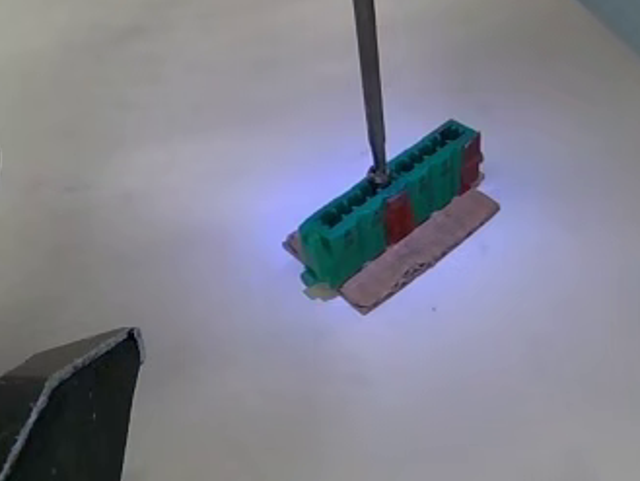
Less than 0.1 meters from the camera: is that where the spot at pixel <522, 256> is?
Nope.
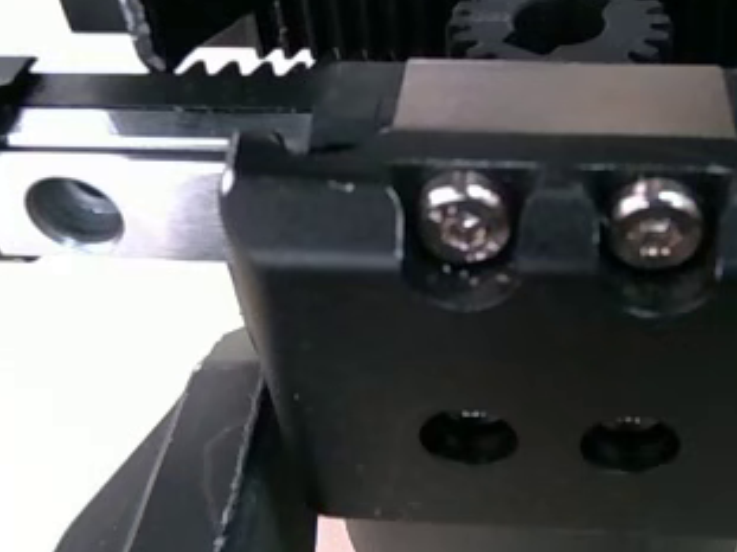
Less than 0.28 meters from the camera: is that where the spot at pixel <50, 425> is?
Yep.
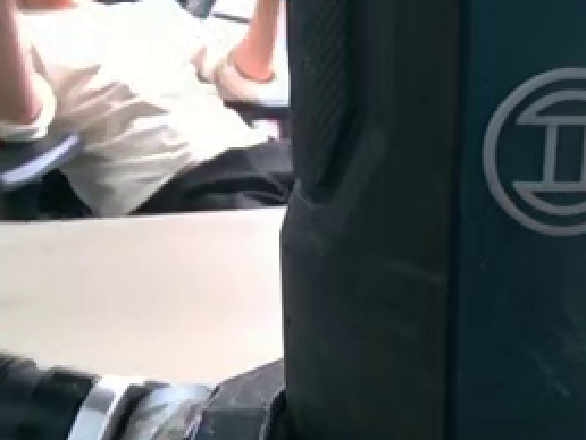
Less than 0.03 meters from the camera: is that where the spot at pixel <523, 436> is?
Nope.
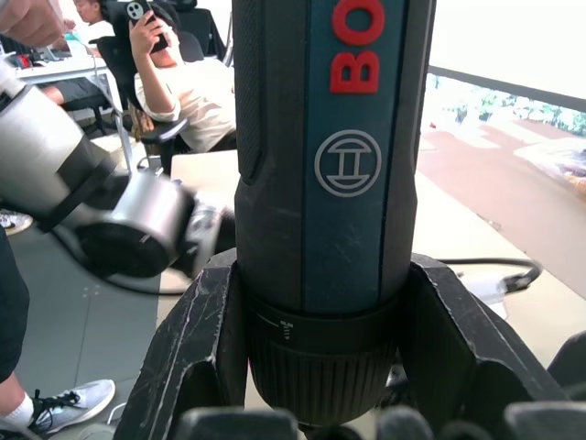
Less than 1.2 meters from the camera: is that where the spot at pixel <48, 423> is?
Yep.
